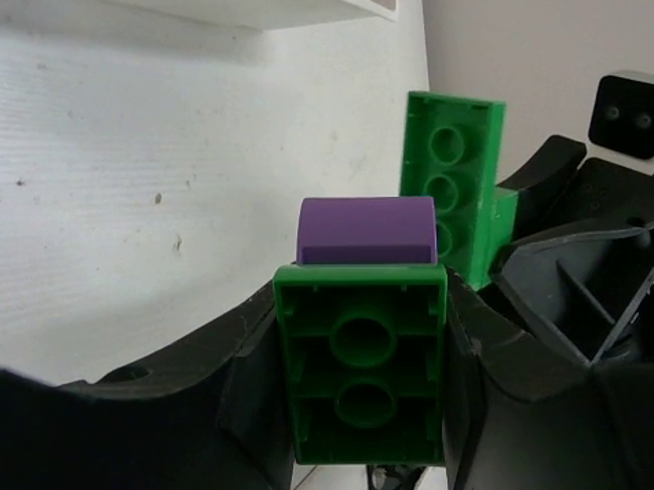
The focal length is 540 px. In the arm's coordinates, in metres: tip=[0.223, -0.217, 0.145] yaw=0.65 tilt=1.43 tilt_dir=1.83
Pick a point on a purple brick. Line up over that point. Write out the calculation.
Purple brick: pixel (344, 231)
Spot straight below the gripper: (18, 299)
Offset right in the picture ≈ -0.031 m (measured in the arm's xy plane; from this camera angle, the point appears right of the landing spot)
Offset up in the picture ≈ 0.005 m
Picture right, in the arm's axes = (cos(yaw), sin(yaw)) = (cos(0.65), sin(0.65)) = (0.796, 0.605)
Picture up, in the arm's axes = (-sin(yaw), cos(yaw)) = (-0.605, 0.796)
Move = offset right × picture right + offset up × picture up = -0.031 × (0.796, 0.605) + 0.005 × (-0.605, 0.796) = (-0.028, -0.015) m
New position = tip + move = (0.223, -0.217) + (-0.028, -0.015) = (0.195, -0.232) m
Distance to move = √((-0.028)² + (-0.015)²) = 0.032 m
Lined up to begin with (within 0.02 m)? 0.032 ≥ 0.02, so no
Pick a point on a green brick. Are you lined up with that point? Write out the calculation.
Green brick: pixel (360, 325)
Spot straight below the gripper: (18, 299)
Offset right in the picture ≈ -0.029 m (measured in the arm's xy plane; from this camera angle, the point appears right of the landing spot)
Offset up in the picture ≈ -0.016 m
Picture right, in the arm's axes = (cos(yaw), sin(yaw)) = (cos(0.65), sin(0.65)) = (0.796, 0.605)
Picture up, in the arm's axes = (-sin(yaw), cos(yaw)) = (-0.605, 0.796)
Move = offset right × picture right + offset up × picture up = -0.029 × (0.796, 0.605) + (-0.016) × (-0.605, 0.796) = (-0.013, -0.030) m
New position = tip + move = (0.223, -0.217) + (-0.013, -0.030) = (0.210, -0.247) m
Distance to move = √((-0.013)² + (-0.030)²) = 0.033 m
Lined up (within 0.02 m)? 0.033 ≥ 0.02, so no
